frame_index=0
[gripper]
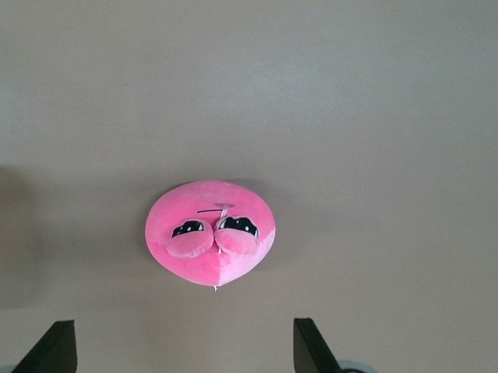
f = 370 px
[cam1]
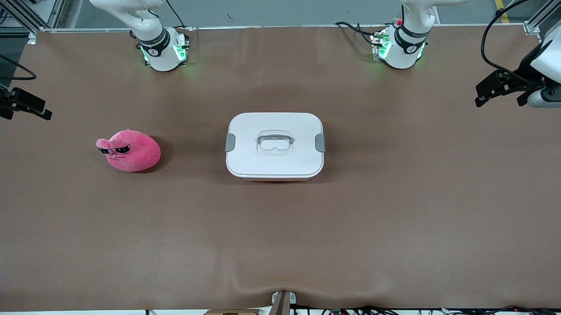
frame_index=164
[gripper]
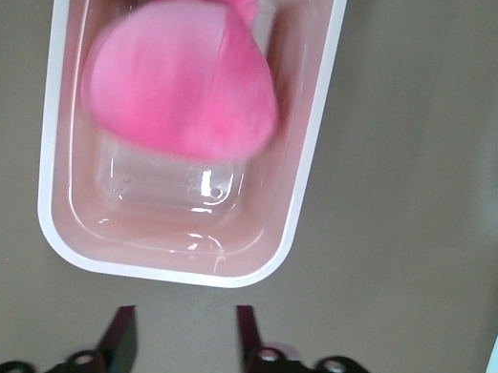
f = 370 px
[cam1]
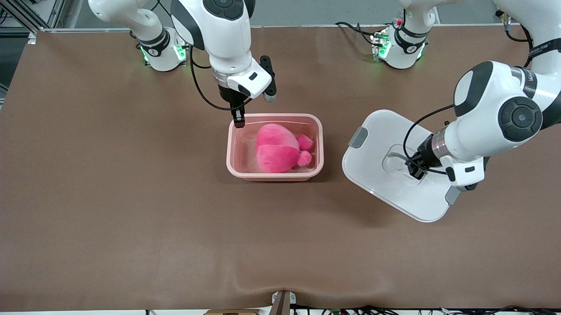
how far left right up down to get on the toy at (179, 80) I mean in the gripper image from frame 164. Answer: 1.3 centimetres to the left; 13.4 centimetres up
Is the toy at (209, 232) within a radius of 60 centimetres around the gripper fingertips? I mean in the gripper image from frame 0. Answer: yes
